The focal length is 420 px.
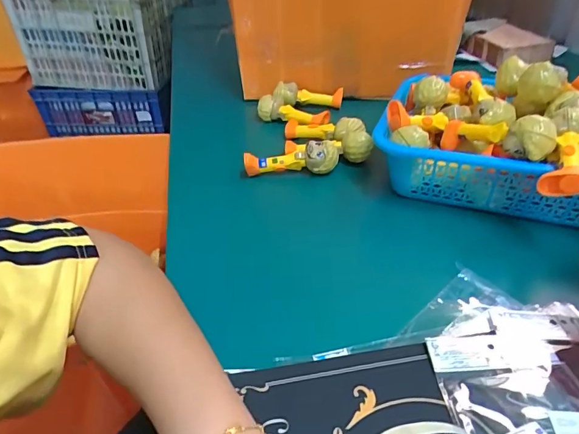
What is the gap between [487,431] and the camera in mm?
293

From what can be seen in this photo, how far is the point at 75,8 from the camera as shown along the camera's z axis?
5.503 ft

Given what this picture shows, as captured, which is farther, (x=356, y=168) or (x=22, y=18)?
(x=22, y=18)

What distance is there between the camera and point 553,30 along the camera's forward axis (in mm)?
1074

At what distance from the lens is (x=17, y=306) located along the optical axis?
0.833ft

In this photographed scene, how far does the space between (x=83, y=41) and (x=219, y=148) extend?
802 millimetres

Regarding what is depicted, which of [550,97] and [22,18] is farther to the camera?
[22,18]

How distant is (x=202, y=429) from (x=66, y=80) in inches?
78.98

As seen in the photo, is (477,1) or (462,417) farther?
(477,1)

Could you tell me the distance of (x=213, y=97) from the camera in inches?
53.17

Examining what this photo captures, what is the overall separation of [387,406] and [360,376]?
1.17 inches

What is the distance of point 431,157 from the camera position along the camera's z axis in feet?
1.531

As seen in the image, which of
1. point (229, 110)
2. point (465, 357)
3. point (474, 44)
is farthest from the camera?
point (229, 110)

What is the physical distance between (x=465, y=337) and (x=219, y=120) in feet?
3.986

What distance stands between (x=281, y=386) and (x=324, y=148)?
0.328 meters

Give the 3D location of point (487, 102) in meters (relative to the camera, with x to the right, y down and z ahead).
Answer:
(0.237, -0.137, 0.507)

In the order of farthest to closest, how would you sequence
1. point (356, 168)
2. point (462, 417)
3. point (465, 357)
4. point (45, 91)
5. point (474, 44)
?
point (45, 91)
point (474, 44)
point (356, 168)
point (465, 357)
point (462, 417)

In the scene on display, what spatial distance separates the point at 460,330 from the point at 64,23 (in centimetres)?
195.8

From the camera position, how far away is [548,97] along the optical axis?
1.563 ft

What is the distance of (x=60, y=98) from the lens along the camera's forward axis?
1987 mm

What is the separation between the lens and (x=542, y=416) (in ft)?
0.985

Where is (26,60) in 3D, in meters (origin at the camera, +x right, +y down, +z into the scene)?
(-1.344, -0.804, 2.149)

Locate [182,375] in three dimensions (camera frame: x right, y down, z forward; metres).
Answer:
(-0.071, 0.106, 0.281)
